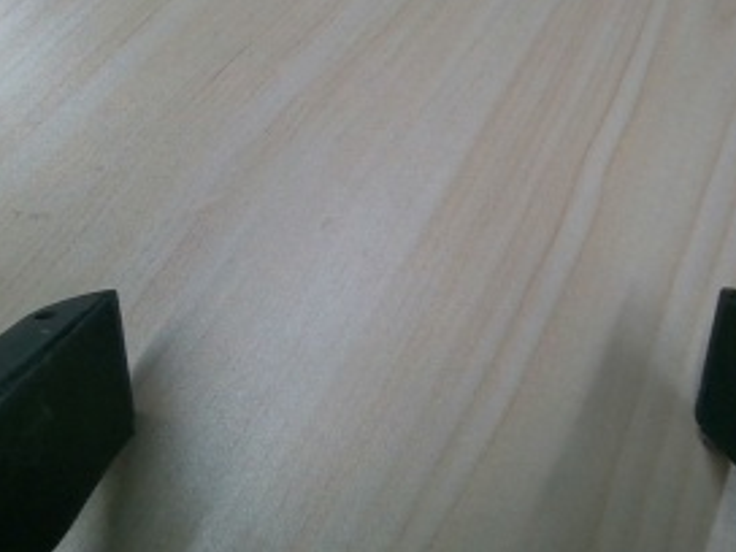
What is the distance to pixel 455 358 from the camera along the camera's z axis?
0.339ft

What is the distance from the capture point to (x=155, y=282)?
0.355 ft

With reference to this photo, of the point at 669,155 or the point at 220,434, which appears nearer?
the point at 220,434

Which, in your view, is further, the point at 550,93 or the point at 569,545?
the point at 550,93

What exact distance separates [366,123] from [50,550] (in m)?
0.092

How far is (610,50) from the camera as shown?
5.27 inches

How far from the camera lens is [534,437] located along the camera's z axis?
9.9 centimetres

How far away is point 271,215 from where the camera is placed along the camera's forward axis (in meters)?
0.113

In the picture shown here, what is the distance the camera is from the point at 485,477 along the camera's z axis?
9.6 cm

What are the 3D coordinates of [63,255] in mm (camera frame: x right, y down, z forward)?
(-58, -4, 110)

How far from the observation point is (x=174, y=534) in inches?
3.57

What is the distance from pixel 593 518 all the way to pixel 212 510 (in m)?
0.060

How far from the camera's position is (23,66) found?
0.126 m

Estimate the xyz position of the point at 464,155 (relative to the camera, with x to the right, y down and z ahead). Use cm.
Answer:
(1.9, -2.4, 11.9)

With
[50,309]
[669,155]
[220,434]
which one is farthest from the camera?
[669,155]

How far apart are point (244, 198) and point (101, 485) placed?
57 millimetres

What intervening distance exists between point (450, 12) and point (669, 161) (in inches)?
2.36

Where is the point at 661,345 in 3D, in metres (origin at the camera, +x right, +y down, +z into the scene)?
(0.053, 0.012, 0.106)

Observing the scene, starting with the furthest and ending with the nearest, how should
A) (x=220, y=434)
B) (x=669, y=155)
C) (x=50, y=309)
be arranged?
(x=669, y=155)
(x=220, y=434)
(x=50, y=309)

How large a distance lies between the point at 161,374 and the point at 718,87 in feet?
0.428

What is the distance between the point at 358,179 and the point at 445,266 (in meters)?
0.025

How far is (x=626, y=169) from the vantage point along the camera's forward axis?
0.389ft

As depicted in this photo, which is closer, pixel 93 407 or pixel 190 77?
pixel 93 407
